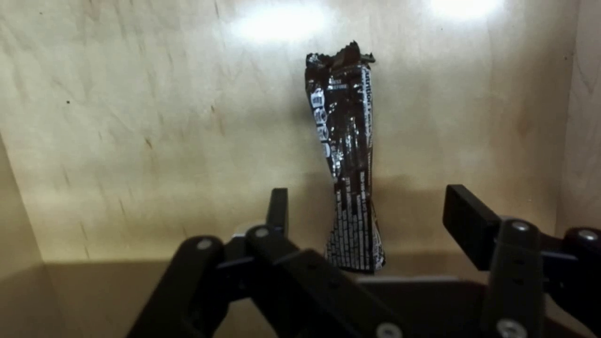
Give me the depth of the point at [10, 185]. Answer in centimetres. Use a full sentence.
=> The range from the camera to the point at [10, 185] is 23.1 centimetres.
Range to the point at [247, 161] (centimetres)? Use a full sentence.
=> From where the picture was taken, the point at [247, 161] is about 21.0 centimetres away.
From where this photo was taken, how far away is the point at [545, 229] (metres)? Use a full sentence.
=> The distance between the lens and the point at [545, 229] is 0.201 metres.
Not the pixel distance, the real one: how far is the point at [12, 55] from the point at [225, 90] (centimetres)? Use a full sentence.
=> distance from the point at [12, 55] to the point at [225, 90] is roughly 13.4 centimetres
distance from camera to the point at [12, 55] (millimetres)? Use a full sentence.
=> The point at [12, 55] sits 209 millimetres from the camera.
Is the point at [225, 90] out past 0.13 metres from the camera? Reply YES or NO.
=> YES.
